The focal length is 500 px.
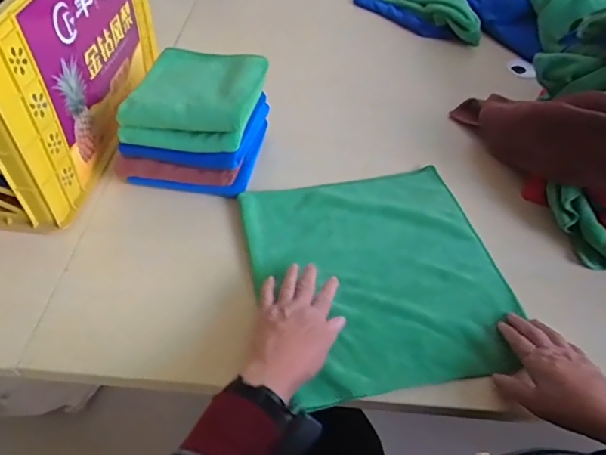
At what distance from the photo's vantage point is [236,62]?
2.461ft

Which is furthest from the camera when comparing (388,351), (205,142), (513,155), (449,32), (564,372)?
(449,32)

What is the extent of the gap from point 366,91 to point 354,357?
729mm

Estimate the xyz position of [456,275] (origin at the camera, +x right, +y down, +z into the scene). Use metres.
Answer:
(0.202, 0.063, 0.658)

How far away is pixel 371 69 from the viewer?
1.144 m

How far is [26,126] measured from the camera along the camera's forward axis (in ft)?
1.959

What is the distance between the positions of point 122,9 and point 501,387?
0.773 m

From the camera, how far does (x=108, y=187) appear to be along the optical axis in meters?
0.754

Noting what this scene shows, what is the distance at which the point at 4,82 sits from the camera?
0.551 meters

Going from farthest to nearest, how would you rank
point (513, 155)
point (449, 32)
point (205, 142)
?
point (449, 32), point (513, 155), point (205, 142)

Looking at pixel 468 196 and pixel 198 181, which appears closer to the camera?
pixel 198 181

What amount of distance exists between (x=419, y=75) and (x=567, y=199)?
0.533 metres

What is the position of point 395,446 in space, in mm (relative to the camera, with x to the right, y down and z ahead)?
(134, 316, 724)

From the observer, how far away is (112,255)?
66.0 centimetres

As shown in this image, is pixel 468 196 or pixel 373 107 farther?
pixel 373 107

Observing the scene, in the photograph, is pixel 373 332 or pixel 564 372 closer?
pixel 564 372

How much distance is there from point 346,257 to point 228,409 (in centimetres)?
28.5

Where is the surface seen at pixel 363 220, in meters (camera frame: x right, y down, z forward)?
(0.086, -0.010, 0.717)

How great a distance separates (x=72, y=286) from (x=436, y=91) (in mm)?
872

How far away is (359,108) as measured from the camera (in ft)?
3.742

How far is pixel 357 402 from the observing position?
1.826ft

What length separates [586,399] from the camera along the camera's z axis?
47.2 cm

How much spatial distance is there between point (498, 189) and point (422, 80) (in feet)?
1.324
